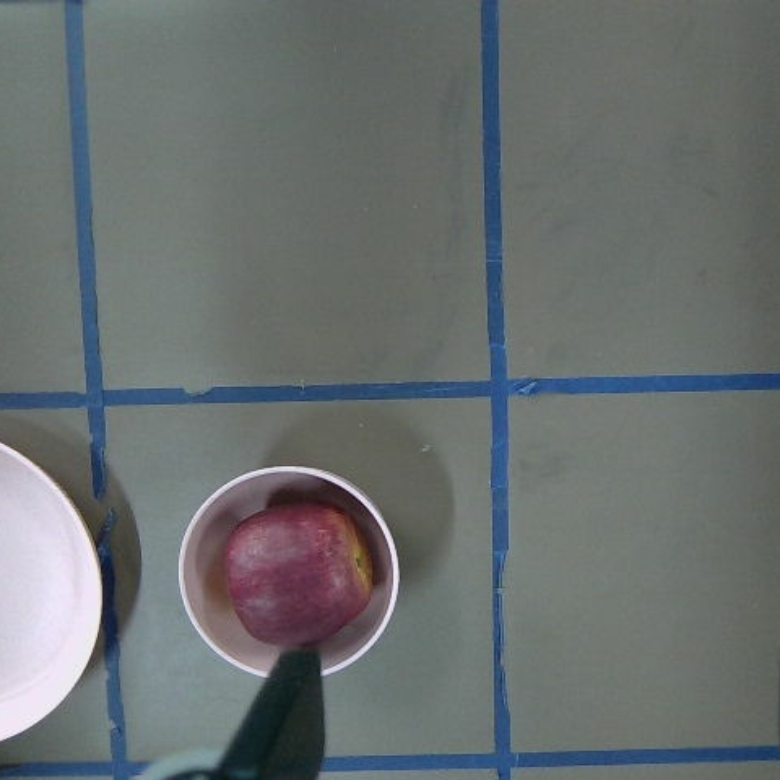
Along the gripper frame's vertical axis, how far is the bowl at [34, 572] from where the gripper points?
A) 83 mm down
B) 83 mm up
A) 83 mm down
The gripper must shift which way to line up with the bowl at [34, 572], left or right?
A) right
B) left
B) left
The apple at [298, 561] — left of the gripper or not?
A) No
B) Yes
B) Yes
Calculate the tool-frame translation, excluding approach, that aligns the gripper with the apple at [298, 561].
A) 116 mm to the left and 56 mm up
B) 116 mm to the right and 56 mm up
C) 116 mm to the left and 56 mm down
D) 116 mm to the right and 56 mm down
C) 116 mm to the left and 56 mm down
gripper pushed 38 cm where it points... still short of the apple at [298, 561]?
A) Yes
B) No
B) No
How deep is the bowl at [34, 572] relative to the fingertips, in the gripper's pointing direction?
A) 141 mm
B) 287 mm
B) 287 mm
